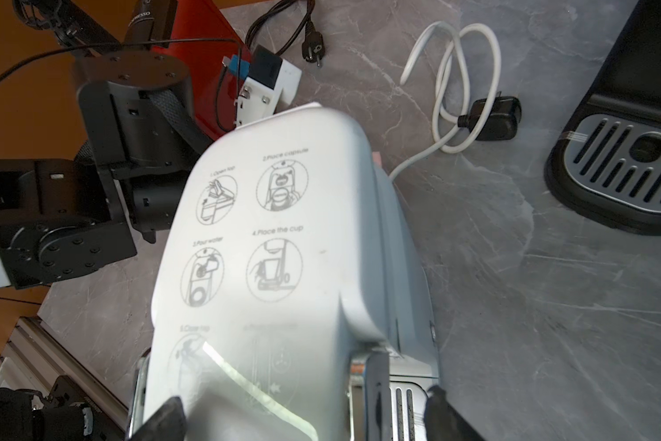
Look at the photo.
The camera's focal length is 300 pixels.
[request] Quick one: gripper-relative move to the black plug at (505, 116), all three components, in centimetres?
[reply] 20.1 cm to the right, then 6.1 cm up, then 26.4 cm forward
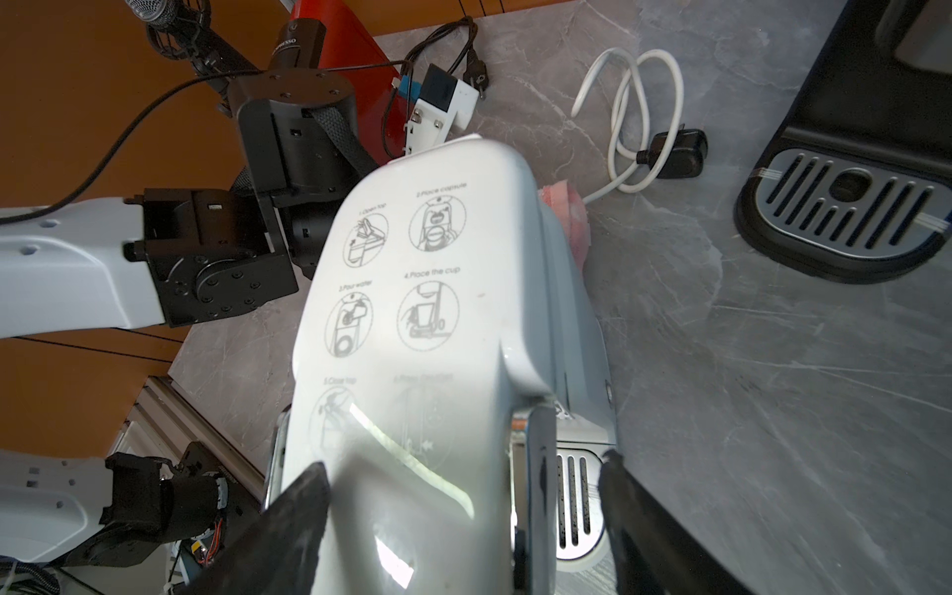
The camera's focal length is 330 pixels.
[request] Quick one: gripper-relative move to the black plug at (689, 151), all three components, in centimetres?
[reply] 20.2 cm to the right, then 5.8 cm up, then 26.5 cm forward
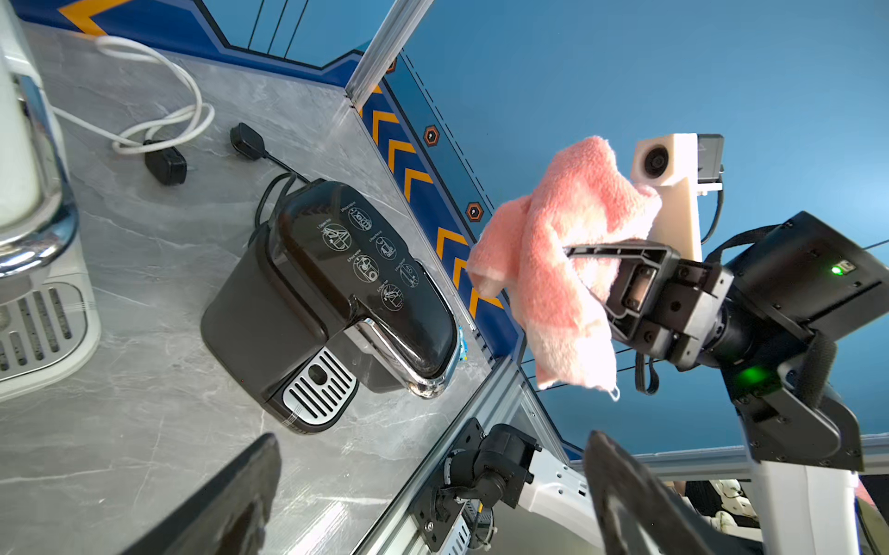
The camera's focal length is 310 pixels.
[request] Quick one: gripper-relative move to the pink cloth at (585, 206), all three components, in centimetres?
[reply] 8.8 cm to the right, then 3.8 cm up, then 11.6 cm forward
